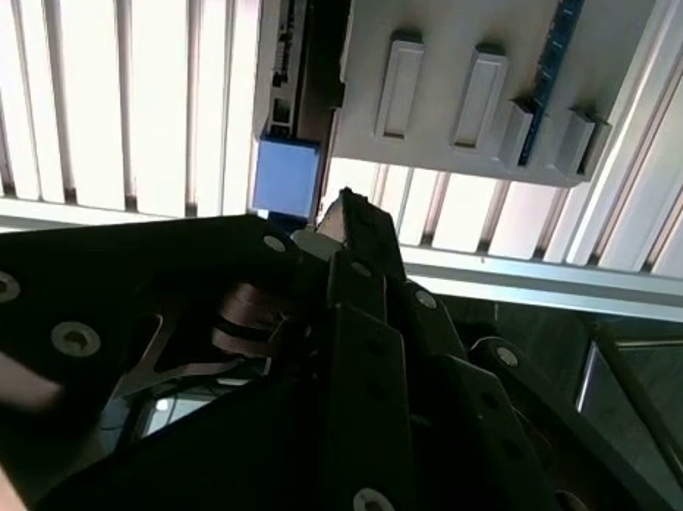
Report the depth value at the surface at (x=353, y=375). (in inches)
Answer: ~3 in
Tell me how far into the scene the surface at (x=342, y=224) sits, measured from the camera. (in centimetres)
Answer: ~15 cm
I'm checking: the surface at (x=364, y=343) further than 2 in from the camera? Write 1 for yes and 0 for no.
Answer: 1
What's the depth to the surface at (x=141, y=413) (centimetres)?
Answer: ~112 cm
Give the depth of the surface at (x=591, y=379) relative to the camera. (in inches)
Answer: ~55 in
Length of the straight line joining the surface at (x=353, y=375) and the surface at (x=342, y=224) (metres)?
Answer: ~0.07 m
